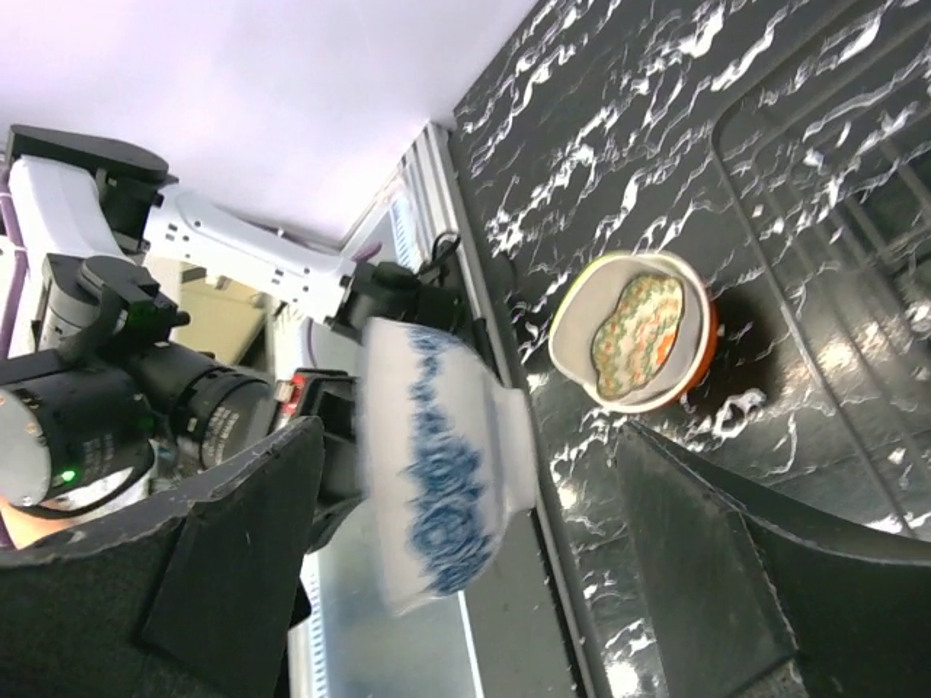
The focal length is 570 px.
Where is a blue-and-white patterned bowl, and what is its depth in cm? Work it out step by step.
Pixel: (447, 450)
Endpoints: (427, 329), (469, 581)
Apparent size = √((469 − 427)² + (581 − 329)²) = 255 px
Real size ≈ 9.1 cm
Distance from the camera = focal length × real size / apparent size = 570 × 9.1 / 255 = 20.3 cm
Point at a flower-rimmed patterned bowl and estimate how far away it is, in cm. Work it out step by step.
Pixel: (634, 323)
Endpoints: (588, 391), (690, 267)
Apparent size = √((690 − 588)² + (391 − 267)²) = 161 px
Real size ≈ 11.5 cm
Distance from the camera = focal length × real size / apparent size = 570 × 11.5 / 161 = 40.7 cm
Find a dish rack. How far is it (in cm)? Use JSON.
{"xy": [825, 166], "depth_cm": 38.2}
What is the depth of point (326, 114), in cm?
76.5
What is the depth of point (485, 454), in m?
0.195
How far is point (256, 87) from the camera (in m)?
0.712
